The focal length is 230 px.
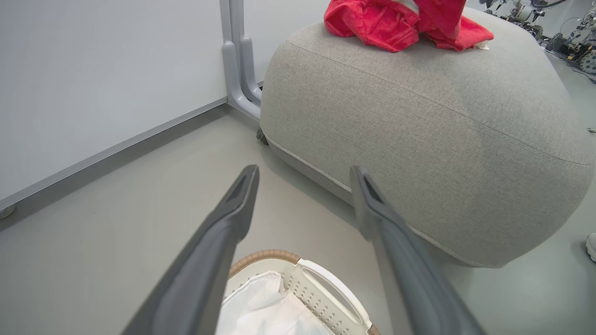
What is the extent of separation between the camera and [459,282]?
0.460 meters

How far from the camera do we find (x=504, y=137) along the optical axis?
0.936 ft

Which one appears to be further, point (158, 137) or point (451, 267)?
point (158, 137)

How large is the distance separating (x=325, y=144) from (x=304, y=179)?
20.1 cm

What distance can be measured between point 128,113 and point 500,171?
2.232ft

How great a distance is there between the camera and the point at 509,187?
0.289 meters

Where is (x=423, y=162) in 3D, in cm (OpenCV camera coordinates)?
(18.5, 0.3, 33.2)

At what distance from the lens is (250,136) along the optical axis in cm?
69.1

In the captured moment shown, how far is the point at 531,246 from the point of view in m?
0.321

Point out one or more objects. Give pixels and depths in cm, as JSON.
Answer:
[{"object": "pale wall", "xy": [93, 70], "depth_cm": 40.2}]

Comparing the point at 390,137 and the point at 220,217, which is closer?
the point at 220,217

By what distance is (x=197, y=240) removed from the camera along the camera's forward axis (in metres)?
0.068

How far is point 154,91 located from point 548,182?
0.716 m

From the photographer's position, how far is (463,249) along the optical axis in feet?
1.198

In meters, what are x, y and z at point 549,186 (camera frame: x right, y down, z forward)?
(0.319, 0.033, 0.271)

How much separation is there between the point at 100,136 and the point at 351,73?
52.1cm

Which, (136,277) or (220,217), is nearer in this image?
(220,217)

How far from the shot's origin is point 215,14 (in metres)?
0.541
